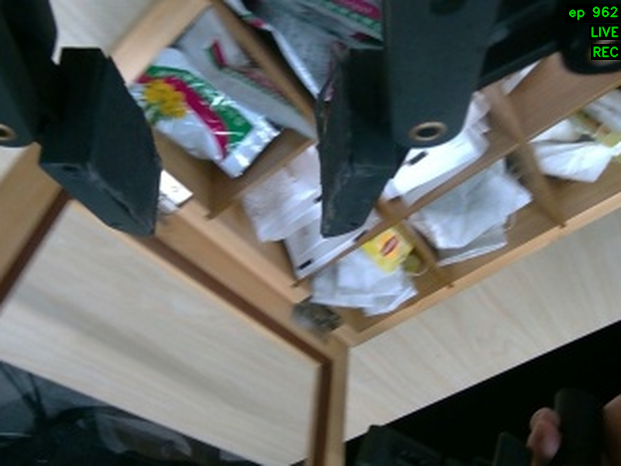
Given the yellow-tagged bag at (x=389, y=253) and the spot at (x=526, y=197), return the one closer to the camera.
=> the spot at (x=526, y=197)
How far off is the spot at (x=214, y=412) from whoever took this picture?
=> 47.1 cm
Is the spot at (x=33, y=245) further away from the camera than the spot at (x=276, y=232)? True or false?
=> false
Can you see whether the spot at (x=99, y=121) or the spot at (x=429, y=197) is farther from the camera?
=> the spot at (x=429, y=197)
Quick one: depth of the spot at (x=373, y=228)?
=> 23.2 cm
